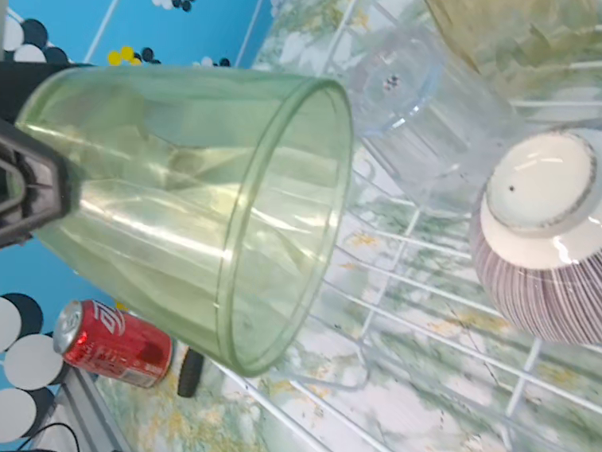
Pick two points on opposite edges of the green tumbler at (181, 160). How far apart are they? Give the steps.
Real span ≈ 7.0 cm
Endpoints: (165, 329), (191, 68)
Span in the image = √((191 - 165)² + (329 - 68)²) = 262 px
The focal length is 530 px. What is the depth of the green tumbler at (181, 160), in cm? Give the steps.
Distance = focal length × real span / span in the image = 530 × 7.0 / 262 = 14.2 cm
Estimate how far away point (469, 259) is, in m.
0.361
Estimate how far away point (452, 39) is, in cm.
33.6
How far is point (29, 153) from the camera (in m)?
0.148
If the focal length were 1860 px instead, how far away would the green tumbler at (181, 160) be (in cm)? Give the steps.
Distance = focal length × real span / span in the image = 1860 × 7.0 / 262 = 49.7 cm
